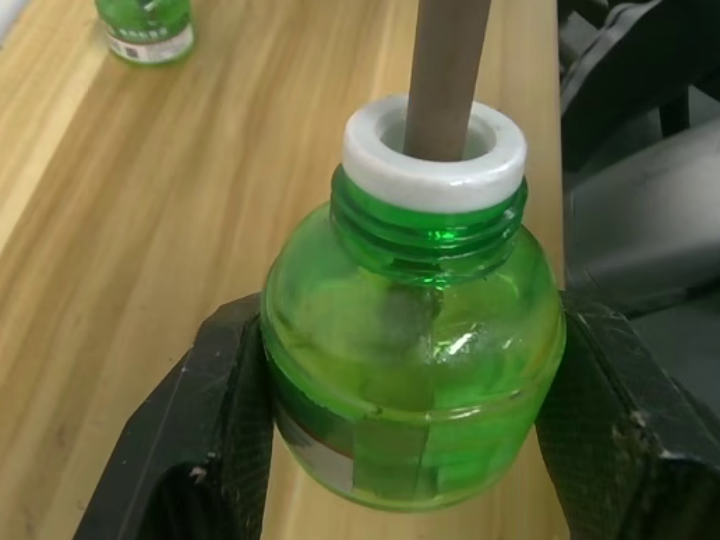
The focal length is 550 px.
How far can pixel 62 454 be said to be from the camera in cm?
18.8

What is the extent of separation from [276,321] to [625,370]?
4.4 cm

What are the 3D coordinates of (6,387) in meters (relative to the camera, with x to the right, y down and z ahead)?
(-0.127, 0.042, 0.197)

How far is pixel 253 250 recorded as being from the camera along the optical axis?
0.764 ft

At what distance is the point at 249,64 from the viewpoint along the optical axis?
0.28 metres

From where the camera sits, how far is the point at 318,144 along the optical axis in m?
0.26

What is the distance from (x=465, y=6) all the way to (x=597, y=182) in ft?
1.18

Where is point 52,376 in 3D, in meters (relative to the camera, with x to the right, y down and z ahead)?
(-0.112, 0.038, 0.200)

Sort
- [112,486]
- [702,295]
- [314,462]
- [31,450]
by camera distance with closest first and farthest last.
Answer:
[112,486] → [314,462] → [31,450] → [702,295]

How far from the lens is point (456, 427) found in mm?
68

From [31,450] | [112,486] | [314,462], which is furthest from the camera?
[31,450]

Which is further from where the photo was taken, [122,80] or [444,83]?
[122,80]

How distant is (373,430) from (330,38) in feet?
0.90

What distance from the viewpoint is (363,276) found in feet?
0.23

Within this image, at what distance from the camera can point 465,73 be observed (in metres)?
0.06

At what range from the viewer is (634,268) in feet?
1.17

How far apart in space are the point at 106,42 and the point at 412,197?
0.28 meters

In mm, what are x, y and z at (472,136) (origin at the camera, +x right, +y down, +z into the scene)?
(14, -17, 70)

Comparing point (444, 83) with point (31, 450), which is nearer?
point (444, 83)

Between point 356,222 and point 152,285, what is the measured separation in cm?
17.5

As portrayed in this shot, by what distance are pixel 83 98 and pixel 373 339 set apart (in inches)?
10.05

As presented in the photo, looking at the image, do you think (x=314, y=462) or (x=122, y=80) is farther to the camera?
(x=122, y=80)

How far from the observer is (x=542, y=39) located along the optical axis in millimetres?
318
